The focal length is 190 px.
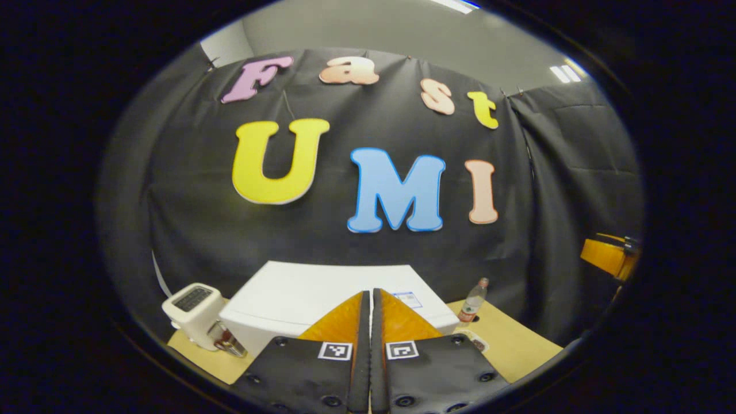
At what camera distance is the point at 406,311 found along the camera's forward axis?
102 mm

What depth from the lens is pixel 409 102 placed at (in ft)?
2.057

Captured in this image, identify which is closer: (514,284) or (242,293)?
(242,293)

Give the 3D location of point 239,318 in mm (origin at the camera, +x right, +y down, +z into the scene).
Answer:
(-220, 211, 202)

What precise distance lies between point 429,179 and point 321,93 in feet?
1.866

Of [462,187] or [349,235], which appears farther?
[462,187]

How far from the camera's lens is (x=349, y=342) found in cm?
7.1

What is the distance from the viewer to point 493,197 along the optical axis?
71.1 centimetres

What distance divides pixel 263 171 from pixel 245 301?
0.449m

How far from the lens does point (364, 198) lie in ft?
1.987

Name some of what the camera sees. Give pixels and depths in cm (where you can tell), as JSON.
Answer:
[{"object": "small reddish-brown can", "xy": [230, 344]}, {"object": "clear plastic bottle", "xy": [471, 306]}, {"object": "light wooden table", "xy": [517, 339]}, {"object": "white microwave oven", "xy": [322, 292], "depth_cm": 34.7}, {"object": "white toaster", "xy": [194, 313]}]

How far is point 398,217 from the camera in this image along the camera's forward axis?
24.87 inches

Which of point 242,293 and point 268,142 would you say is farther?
point 268,142

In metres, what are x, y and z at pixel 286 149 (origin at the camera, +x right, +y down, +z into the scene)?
(-0.272, -0.232, 0.540)

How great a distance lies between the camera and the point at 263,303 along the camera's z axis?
264mm

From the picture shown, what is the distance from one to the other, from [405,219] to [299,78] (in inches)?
31.25

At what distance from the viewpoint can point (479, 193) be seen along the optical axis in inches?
27.17

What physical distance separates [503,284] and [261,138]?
132.1 centimetres
